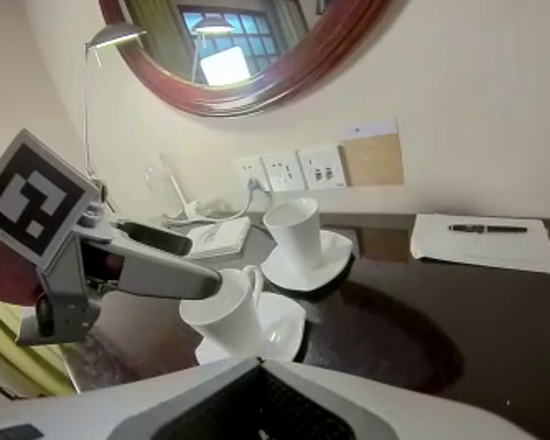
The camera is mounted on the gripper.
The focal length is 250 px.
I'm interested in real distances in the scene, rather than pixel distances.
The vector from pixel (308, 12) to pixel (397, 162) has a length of 28.5 cm.
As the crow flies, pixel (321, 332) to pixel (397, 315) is 9.4 cm.
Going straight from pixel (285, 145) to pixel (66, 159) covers 121.1 cm.
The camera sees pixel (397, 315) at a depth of 27.2 cm.
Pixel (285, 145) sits 51.0 cm from the camera.
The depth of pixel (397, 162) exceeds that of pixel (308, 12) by 7.9 cm.
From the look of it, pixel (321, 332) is 28.9 cm from the camera.
